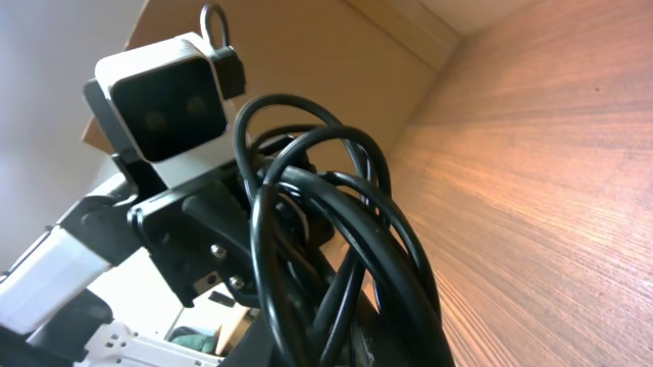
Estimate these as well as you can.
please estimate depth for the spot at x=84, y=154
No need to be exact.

191 cm

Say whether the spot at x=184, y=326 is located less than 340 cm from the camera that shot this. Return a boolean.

True

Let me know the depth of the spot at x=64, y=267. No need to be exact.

30 cm

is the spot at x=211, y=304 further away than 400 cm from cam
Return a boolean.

False

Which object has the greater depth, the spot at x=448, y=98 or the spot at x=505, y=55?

The spot at x=448, y=98

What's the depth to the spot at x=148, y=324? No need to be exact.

248 cm

